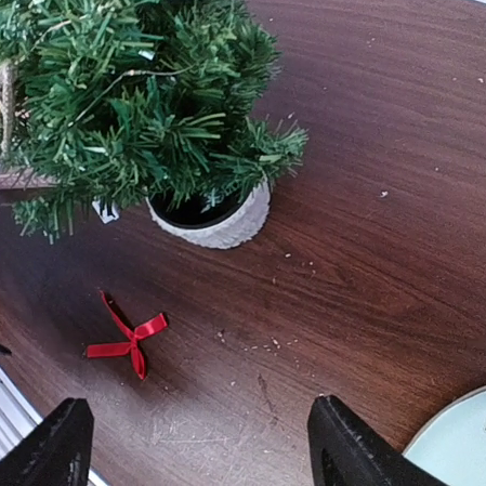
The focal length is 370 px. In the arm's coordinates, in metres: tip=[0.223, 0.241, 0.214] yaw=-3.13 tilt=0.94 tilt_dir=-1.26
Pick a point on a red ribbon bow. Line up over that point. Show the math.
Red ribbon bow: pixel (157, 324)
Where the gripper would land: (299, 399)
Error right in the picture ≈ -0.123 m
Error up in the picture ≈ 0.075 m
Picture right, in the arm's axes = (cos(yaw), sin(yaw)) = (cos(-3.13), sin(-3.13)) = (-1.000, -0.012)
Picture up, in the arm's axes = (-sin(yaw), cos(yaw)) = (0.012, -1.000)
Move = error right · picture right + error up · picture up = -0.123 · (-1.000, -0.012) + 0.075 · (0.012, -1.000) = (0.124, -0.074) m
New position = tip + move = (0.223, 0.241) + (0.124, -0.074) = (0.347, 0.167) m
Length of the move = √(0.124² + (-0.074)²) = 0.144 m
Lined up already (within 0.02 m)? 0.144 ≥ 0.02, so no
